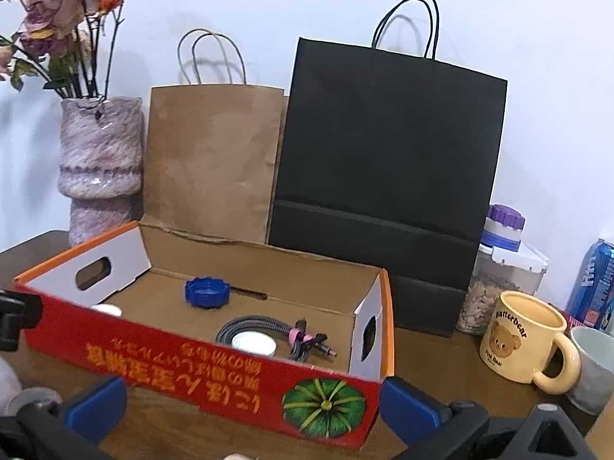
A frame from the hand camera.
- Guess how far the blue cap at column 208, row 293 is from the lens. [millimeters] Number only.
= 446
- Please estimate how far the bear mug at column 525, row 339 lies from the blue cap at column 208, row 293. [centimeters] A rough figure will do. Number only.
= 37
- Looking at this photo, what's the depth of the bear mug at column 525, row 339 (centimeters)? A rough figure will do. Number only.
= 35
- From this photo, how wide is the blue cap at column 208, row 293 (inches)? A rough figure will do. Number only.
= 2
